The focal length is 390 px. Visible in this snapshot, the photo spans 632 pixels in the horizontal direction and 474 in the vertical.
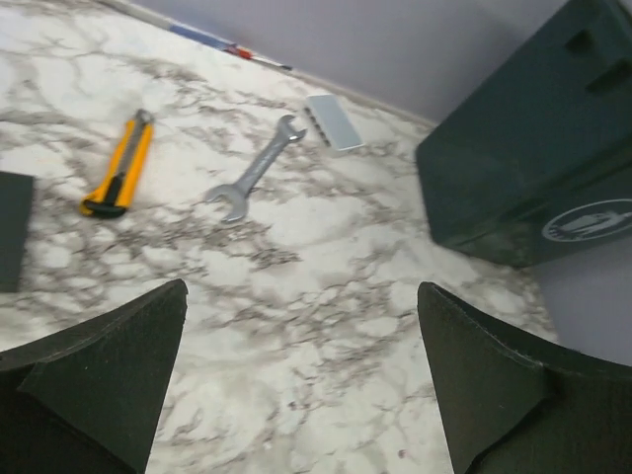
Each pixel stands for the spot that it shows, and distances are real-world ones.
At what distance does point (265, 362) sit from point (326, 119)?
37.5cm

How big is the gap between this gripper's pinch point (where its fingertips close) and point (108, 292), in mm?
279

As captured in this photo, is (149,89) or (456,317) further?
(149,89)

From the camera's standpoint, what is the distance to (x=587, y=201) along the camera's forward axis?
0.502 meters

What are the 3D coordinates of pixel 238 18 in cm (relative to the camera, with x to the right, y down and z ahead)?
(-11.9, -32.9, 56.5)

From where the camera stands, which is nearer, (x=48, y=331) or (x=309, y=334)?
(x=48, y=331)

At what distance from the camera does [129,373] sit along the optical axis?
0.105m

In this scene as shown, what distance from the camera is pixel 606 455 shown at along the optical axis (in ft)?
0.187

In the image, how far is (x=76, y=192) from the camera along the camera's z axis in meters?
0.375

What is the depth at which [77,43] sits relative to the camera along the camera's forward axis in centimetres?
44.3

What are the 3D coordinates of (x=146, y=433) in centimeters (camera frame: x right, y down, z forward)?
(-5.2, 5.7, 11.5)

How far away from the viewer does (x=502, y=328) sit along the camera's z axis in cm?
9.7

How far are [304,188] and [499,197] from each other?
0.897ft

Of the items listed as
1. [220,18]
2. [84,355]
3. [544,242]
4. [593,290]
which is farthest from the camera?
[593,290]

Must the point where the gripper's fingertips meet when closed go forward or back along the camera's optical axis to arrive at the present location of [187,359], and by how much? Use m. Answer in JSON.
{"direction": "forward", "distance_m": 0.217}

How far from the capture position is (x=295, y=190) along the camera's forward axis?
1.743 ft

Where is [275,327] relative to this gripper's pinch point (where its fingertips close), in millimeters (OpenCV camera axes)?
(-42, 76, 280)

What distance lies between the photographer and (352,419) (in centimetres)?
43.4

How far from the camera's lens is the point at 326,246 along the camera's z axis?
1.707 feet

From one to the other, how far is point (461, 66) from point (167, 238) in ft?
1.992

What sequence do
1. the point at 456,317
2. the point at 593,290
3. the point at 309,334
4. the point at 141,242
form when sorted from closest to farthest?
the point at 456,317, the point at 141,242, the point at 309,334, the point at 593,290

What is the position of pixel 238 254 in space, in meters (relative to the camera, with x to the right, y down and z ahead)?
(-0.092, 0.014, 0.443)

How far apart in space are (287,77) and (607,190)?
482 mm

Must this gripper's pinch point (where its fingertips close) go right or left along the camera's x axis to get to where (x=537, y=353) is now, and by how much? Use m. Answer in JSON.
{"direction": "right", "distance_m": 0.052}

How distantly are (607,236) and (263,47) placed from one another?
24.45 inches

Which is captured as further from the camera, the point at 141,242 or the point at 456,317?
the point at 141,242

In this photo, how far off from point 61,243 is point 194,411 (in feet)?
0.640
